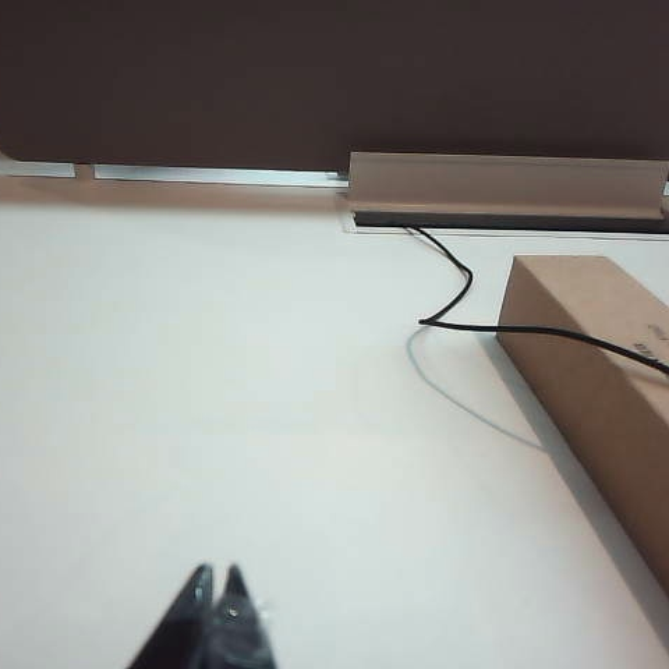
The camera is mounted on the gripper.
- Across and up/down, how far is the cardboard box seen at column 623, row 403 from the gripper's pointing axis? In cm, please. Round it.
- 17 cm right and 10 cm down.
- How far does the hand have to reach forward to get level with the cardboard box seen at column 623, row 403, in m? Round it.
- Approx. 0.19 m.
